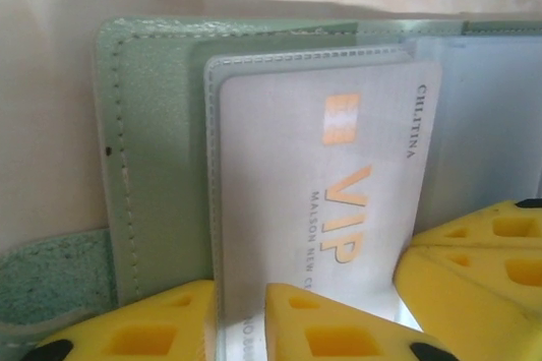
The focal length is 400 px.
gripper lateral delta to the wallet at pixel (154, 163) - Left by 0.017 m
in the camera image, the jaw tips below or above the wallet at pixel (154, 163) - Below
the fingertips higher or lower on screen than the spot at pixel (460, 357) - Higher
